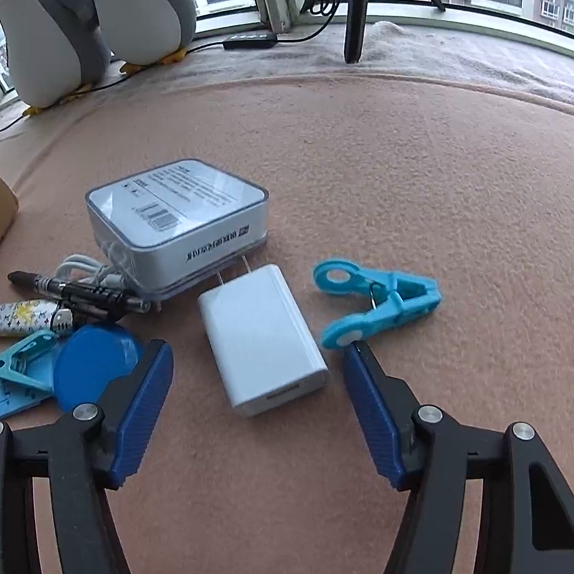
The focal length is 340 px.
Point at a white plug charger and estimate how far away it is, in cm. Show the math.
Location: (261, 344)
Endpoints: (215, 359), (305, 321)
Size in pixels = sqrt((305 - 215)^2 + (359 - 321)^2) = 98 px
True size: about 3.4 cm
Distance from the camera = focal length * true size / size in pixels = 340 * 3.4 / 98 = 11.8 cm
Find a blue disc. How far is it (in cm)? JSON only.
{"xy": [96, 366], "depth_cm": 13.1}
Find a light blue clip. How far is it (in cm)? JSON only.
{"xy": [376, 306], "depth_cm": 12.9}
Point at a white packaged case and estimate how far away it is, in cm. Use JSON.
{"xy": [181, 223], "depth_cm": 12.9}
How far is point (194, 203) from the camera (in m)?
0.142
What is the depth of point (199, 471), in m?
0.111
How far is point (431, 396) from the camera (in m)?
0.108
